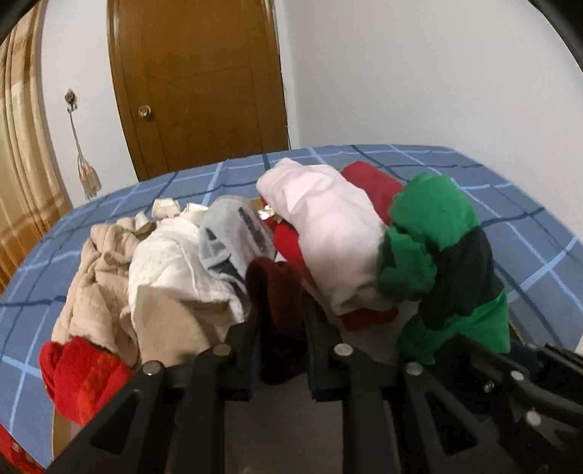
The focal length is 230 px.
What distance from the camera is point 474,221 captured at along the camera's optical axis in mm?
82

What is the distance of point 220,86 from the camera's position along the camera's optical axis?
3.298 ft

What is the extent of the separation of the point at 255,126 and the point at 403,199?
1.300 m

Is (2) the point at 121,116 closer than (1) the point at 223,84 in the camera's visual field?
Yes

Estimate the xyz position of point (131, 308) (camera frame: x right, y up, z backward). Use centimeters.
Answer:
(-9.3, -4.1, -10.7)

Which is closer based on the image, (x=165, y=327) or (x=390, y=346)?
(x=165, y=327)

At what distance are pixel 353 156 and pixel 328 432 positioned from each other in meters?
0.459

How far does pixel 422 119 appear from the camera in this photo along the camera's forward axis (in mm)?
599

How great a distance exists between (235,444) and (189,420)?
79 millimetres

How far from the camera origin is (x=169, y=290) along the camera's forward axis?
0.360ft

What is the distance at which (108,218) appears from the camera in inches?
13.19

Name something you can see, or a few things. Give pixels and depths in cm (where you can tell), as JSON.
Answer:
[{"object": "brown wooden door", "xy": [199, 75], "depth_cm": 91.5}, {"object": "brass knob", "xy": [144, 112], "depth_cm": 86.8}, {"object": "blue checked bedspread", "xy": [517, 254]}]

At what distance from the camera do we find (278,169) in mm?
173

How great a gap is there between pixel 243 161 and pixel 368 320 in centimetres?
43.7

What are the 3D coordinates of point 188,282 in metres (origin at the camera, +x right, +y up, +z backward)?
(-0.058, -0.025, -0.120)

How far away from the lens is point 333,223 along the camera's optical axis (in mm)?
115

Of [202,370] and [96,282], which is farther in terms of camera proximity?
[96,282]

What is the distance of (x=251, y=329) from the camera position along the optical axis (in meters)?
0.088
